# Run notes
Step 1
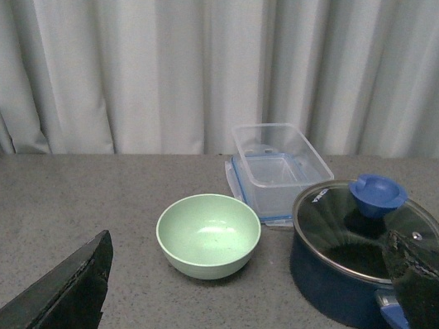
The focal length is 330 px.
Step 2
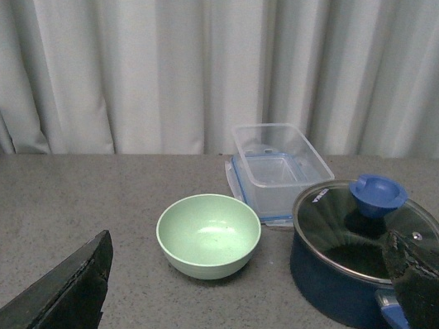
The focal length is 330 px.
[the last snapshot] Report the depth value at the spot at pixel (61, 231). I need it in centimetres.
50.8
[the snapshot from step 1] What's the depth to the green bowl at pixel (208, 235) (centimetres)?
48.5
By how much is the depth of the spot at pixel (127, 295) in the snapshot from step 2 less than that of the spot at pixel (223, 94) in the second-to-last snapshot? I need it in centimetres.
25.5
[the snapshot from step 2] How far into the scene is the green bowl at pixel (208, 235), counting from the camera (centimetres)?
48.5
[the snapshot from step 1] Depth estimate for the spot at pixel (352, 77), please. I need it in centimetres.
65.0
